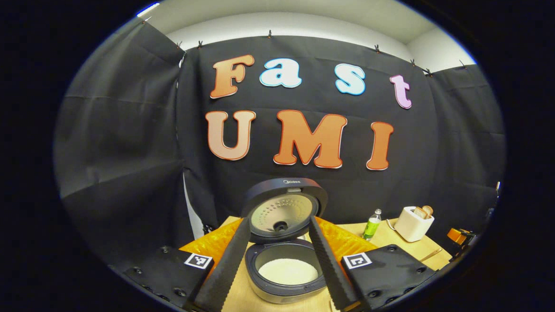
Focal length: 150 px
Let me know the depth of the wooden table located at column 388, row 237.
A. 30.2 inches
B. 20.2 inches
B
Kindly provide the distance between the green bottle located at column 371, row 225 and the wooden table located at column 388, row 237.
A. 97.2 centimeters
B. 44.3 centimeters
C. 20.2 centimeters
C
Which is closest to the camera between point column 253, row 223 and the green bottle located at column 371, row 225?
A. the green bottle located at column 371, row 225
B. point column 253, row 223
B
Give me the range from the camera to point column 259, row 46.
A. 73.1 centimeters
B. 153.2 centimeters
A
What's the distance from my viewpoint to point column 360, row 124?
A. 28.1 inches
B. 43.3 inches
A
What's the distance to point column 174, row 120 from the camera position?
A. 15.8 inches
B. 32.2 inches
B
